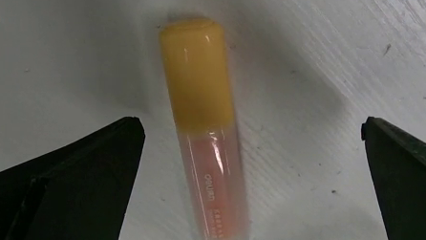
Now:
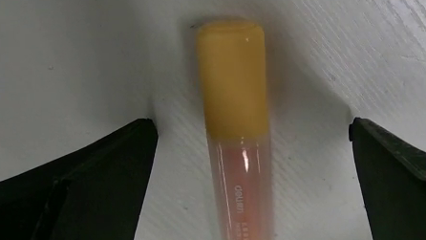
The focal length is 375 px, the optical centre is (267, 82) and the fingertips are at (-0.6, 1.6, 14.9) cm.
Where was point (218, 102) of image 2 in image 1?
[183, 97]
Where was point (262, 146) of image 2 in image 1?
[228, 137]
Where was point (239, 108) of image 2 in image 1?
[203, 101]
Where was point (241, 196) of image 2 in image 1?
[211, 184]
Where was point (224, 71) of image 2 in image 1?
[187, 67]
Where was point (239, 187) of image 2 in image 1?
[209, 176]
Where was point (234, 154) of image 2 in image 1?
[202, 145]
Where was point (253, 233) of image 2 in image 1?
[226, 220]
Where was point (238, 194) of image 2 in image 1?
[208, 183]
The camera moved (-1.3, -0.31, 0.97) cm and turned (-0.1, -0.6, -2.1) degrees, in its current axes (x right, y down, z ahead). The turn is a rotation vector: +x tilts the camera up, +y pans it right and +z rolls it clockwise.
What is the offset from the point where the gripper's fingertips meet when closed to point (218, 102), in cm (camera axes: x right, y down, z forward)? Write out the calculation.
In image 1: (183, 97)
Lens distortion: small
Without the rotation = (183, 97) rotated by (0.1, 0.6, 2.1) degrees = (187, 93)
Shift in x = 187 − 218 = -31 px
Pixels from centre = 187 − 267 = -80 px
Depth = (focal length × move right − pixels from centre × move ahead) / shift = (375 × (-1.3) − (-80) × 0.97) / (-31) = (-487.5 − (-77.6)) / (-31) = -409.9 / (-31) = 13.2 cm
Right of the camera = (x − centre x) × depth / focal length = (218 − 267) × 13.2 / 375 = -1.7 cm
Down from the camera = (y − centre y) × depth / focal length = (102 − 82) × 13.2 / 375 = 0.7 cm
From the fingertips = (right, down, depth) − fingertips = (-1.7, 0.7, 13.2) − (-0.6, 1.6, 14.9) = (-1.1, -0.9, -1.7) cm
Between the fingers? no
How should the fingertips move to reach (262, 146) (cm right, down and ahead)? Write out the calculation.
In image 1: (228, 137)
Lens distortion: small
Without the rotation = (228, 137) rotated by (0.1, 0.6, 2.1) degrees = (230, 135)
Shift in x = 230 − 262 = -32 px
Pixels from centre = 230 − 267 = -37 px
Depth = (focal length × move right − pixels from centre × move ahead) / shift = (375 × (-1.3) − (-37) × 0.97) / (-32) = (-487.5 − (-35.89)) / (-32) = -451.61 / (-32) = 14.1 cm
Right of the camera = (x − centre x) × depth / focal length = (262 − 267) × 14.1 / 375 = -0.2 cm
Down from the camera = (y − centre y) × depth / focal length = (146 − 82) × 14.1 / 375 = 2.4 cm
From the fingertips = (right, down, depth) − fingertips = (-0.2, 2.4, 14.1) − (-0.6, 1.6, 14.9) = (0.4, 0.8, -0.8) cm
Between the fingers? yes
